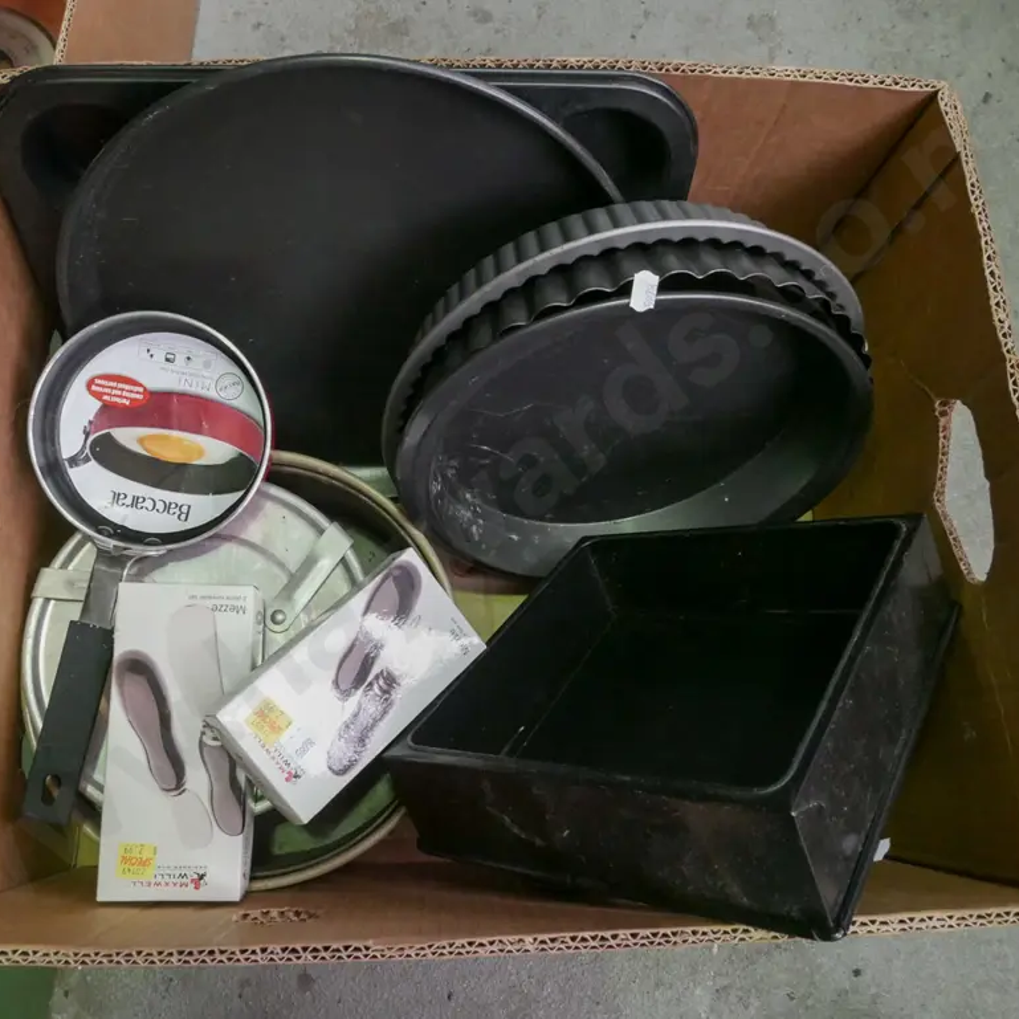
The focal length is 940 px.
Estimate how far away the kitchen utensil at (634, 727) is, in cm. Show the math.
Edges: (386, 752), (912, 749)
Real size ≈ 26.4 cm
Size in pixels = sqrt((912 - 386)^2 + (752 - 749)^2) = 526 px
Distance = focal length * real size / size in pixels = 940 * 26.4 / 526 = 47.2 cm
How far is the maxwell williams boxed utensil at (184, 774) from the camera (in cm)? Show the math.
Edges: (188, 584), (172, 903)
Real size ≈ 16.0 cm
Size in pixels = sqrt((188 - 172)^2 + (903 - 584)^2) = 319 px
Distance = focal length * real size / size in pixels = 940 * 16.0 / 319 = 47.1 cm
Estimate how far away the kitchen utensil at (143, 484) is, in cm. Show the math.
Edges: (73, 335), (69, 819)
Real size ≈ 25.7 cm
Size in pixels = sqrt((73 - 69)^2 + (819 - 335)^2) = 484 px
Distance = focal length * real size / size in pixels = 940 * 25.7 / 484 = 49.9 cm
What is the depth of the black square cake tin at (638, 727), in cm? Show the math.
Edges: (385, 752), (912, 752)
Real size ≈ 26.5 cm
Size in pixels = 912 - 385 = 527 px
Distance = focal length * real size / size in pixels = 940 * 26.5 / 527 = 47.3 cm
